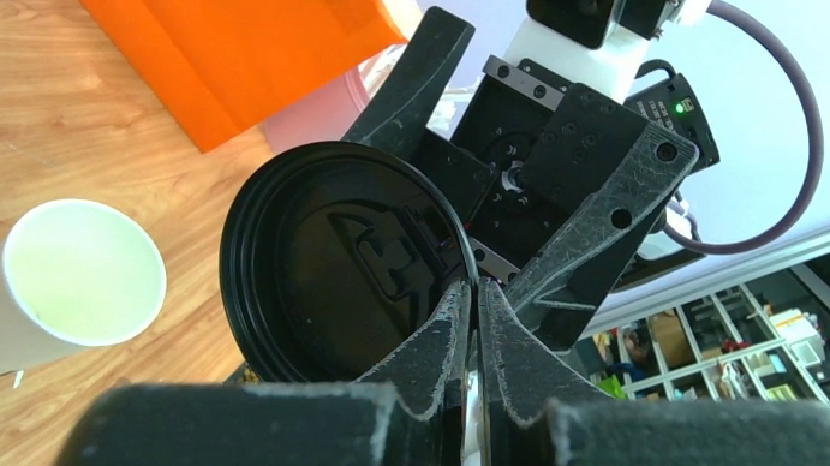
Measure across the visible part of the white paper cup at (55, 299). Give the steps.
Actual size ≈ 8.0 cm
Endpoints: (31, 210), (70, 353)
Size in pixels = sqrt((70 - 31)^2 + (353 - 210)^2) = 148 px
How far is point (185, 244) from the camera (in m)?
0.501
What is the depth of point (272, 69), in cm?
51.6
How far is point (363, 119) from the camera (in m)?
0.212
